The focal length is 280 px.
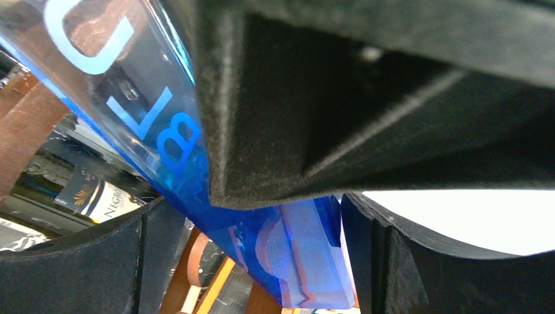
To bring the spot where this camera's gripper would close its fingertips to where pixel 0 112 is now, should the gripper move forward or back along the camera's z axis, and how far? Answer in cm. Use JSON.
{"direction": "forward", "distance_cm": 3.6}

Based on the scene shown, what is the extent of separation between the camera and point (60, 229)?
267mm

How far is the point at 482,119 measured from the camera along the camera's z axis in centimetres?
4.9

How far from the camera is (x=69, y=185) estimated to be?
0.268 meters

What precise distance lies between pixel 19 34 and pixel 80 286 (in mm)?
63

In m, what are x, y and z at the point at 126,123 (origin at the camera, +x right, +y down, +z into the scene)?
(-0.046, -0.011, 0.086)

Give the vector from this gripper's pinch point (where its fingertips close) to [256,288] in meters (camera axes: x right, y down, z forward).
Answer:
(-0.011, 0.094, 0.096)

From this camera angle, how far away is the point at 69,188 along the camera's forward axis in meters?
0.266

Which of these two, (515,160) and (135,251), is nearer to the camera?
(515,160)

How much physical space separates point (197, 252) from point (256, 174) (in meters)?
0.282

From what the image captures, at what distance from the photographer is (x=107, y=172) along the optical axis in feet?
1.201

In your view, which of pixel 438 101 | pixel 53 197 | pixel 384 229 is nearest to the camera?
pixel 438 101

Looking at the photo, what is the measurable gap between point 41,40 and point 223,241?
0.093 m

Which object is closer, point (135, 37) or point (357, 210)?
point (135, 37)

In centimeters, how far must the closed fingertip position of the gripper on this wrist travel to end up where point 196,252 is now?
20.6

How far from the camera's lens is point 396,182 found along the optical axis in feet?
0.207

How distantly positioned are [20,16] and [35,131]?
0.071 metres

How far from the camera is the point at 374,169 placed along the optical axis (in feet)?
0.208

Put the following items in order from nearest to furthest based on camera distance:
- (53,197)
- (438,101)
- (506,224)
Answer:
(438,101) < (53,197) < (506,224)

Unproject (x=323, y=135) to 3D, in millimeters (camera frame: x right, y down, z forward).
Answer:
(9, -5, 55)

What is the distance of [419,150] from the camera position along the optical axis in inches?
2.24

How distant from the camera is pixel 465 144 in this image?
5.4cm

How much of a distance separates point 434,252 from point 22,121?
154 millimetres

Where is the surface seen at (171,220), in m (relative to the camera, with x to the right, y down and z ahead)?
(-0.048, 0.027, 0.128)

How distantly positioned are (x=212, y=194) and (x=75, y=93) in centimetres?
4.7

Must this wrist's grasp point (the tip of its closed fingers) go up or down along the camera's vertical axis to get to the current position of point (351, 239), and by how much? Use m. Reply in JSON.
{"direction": "down", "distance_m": 0.018}

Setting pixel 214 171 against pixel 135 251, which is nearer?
pixel 214 171
